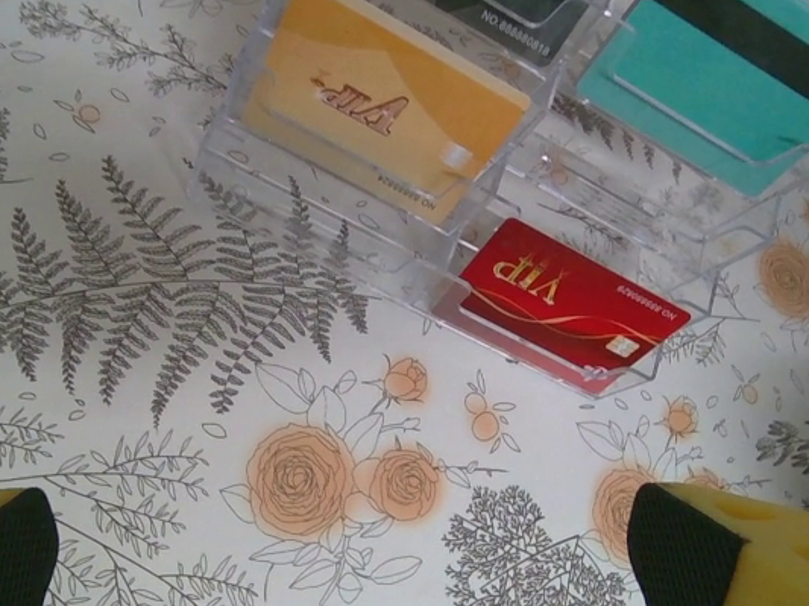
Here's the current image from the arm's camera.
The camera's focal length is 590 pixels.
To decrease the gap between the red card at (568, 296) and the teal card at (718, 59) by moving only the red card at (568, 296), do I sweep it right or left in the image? Right.
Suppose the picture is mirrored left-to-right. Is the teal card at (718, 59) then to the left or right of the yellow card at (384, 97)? Left.
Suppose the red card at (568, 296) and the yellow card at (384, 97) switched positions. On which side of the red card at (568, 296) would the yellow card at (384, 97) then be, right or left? Right.
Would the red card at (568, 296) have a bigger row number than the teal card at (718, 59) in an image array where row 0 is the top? Yes.
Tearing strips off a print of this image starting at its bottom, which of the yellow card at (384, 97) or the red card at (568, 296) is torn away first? The red card.
